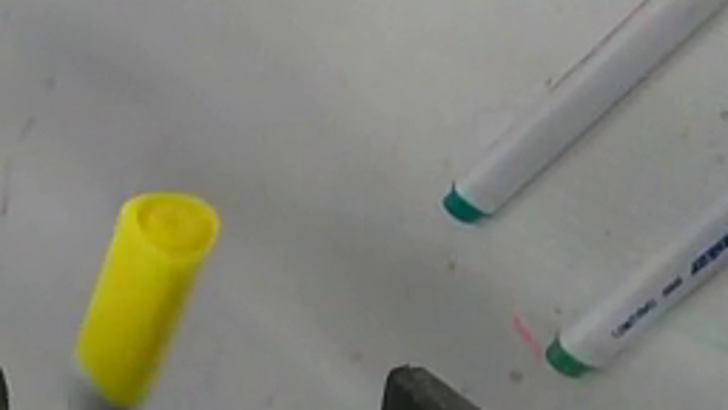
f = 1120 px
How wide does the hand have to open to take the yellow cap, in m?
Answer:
Roughly 0.011 m.
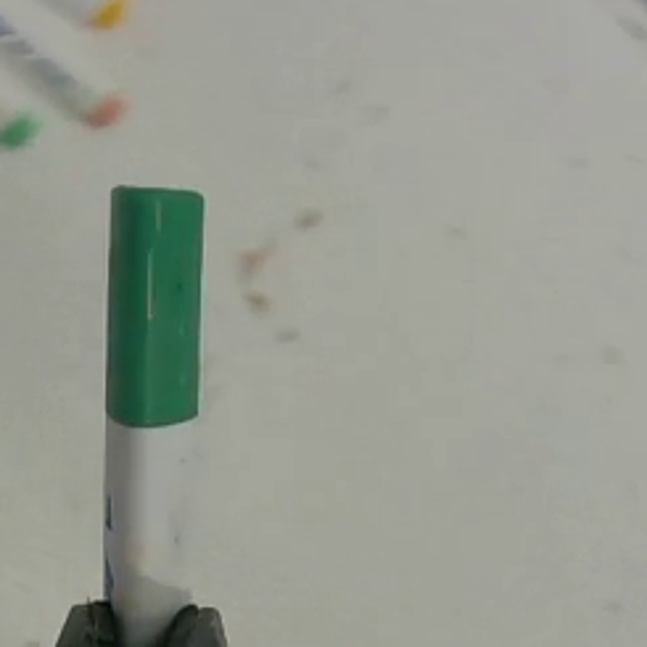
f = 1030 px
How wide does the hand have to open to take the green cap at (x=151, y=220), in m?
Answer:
Roughly 0.012 m.
